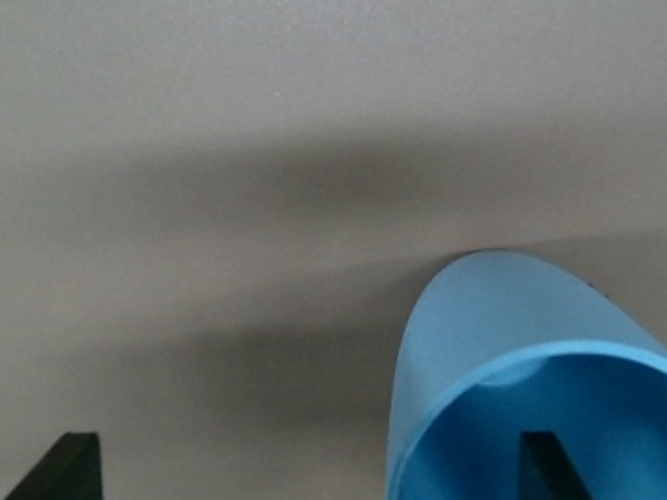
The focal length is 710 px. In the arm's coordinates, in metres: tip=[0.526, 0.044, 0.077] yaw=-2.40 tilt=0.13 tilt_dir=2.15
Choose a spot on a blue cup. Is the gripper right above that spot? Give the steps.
Blue cup: pixel (511, 350)
Going straight down, the gripper lands at: (332, 301)
Gap right in the image ≈ 0.045 m
Gap up in the image ≈ 0.025 m (as if seen from straight overhead; perspective puts the point's pixel below the landing spot)
Image right, in the arm's axes = (cos(yaw), sin(yaw)) = (cos(-2.40), sin(-2.40)) = (-0.737, -0.675)
Image up, in the arm's axes = (-sin(yaw), cos(yaw)) = (0.675, -0.737)
Move = gap right · image right + gap up · image up = 0.045 · (-0.737, -0.675) + 0.025 · (0.675, -0.737) = (-0.016, -0.049) m
New position = tip + move = (0.526, 0.044) + (-0.016, -0.049) = (0.510, -0.005) m
Distance to move = √((-0.016)² + (-0.049)²) = 0.052 m
Lined up (within 0.02 m)? 0.052 ≥ 0.02, so no
